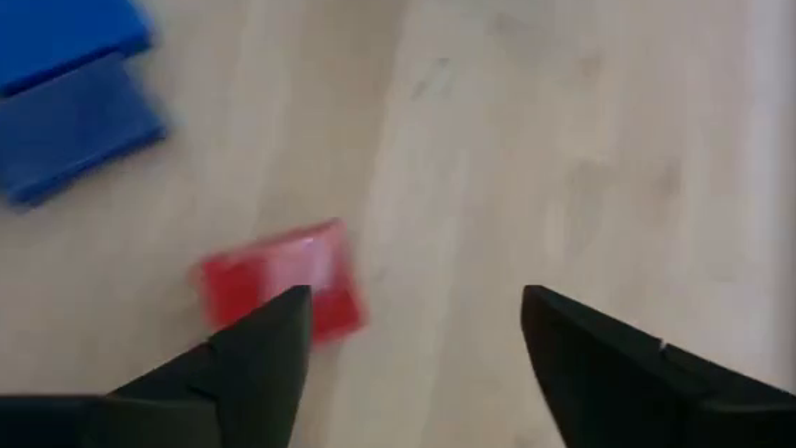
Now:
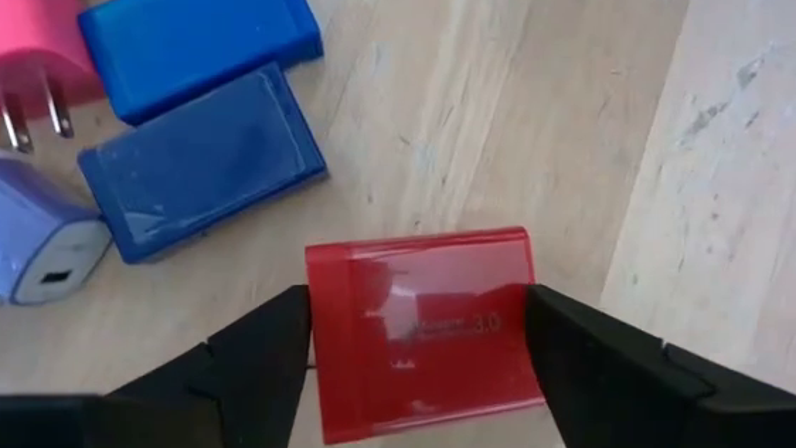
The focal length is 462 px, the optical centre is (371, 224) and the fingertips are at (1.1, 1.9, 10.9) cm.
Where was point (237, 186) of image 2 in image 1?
[96, 143]
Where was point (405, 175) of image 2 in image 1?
[227, 138]
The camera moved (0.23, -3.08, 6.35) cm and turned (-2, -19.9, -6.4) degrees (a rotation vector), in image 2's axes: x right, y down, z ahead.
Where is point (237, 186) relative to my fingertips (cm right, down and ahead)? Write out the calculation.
Match in image 1: (96, 143)
Lens distortion: small
With the camera's turn undone = (96, 143) rotated by (2, 19.9, 6.4) degrees = (291, 119)
Parallax in y = 119 − 186 = -67 px
Pixels from centre = 119 − 224 = -105 px
Depth = (focal length × move down − pixels from centre × move ahead) ÷ parallax = (462 × (-3.08) − (-105) × 6.35) ÷ (-67) = (-1422.96 − (-666.75)) ÷ (-67) = -756.21 ÷ (-67) = 11.3 cm
Right of the camera = (x − centre x) × depth ÷ focal length = (237 − 371) × 11.3 ÷ 462 = -3.3 cm
Down from the camera = (y − centre y) × depth ÷ focal length = (186 − 224) × 11.3 ÷ 462 = -0.9 cm
Offset = (right, down, depth) − fingertips = (-3.3, -0.9, 11.3) − (1.1, 1.9, 10.9) = (-4.4, -2.8, 0.4) cm
Between the fingers? no
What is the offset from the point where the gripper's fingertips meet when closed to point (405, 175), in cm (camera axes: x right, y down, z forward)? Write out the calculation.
Match in image 1: (227, 138)
Lens distortion: small
With the camera's turn undone = (227, 138) rotated by (2, 19.9, 6.4) degrees = (402, 119)
Parallax in y = 119 − 175 = -56 px
Pixels from centre = 119 − 224 = -105 px
Depth = (focal length × move down − pixels from centre × move ahead) ÷ parallax = (462 × (-3.08) − (-105) × 6.35) ÷ (-56) = (-1422.96 − (-666.75)) ÷ (-56) = -756.21 ÷ (-56) = 13.5 cm
Right of the camera = (x − centre x) × depth ÷ focal length = (405 − 371) × 13.5 ÷ 462 = 1.0 cm
Down from the camera = (y − centre y) × depth ÷ focal length = (175 − 224) × 13.5 ÷ 462 = -1.4 cm
Offset = (right, down, depth) − fingertips = (1.0, -1.4, 13.5) − (1.1, 1.9, 10.9) = (-0.1, -3.3, 2.6) cm
Between the fingers? no
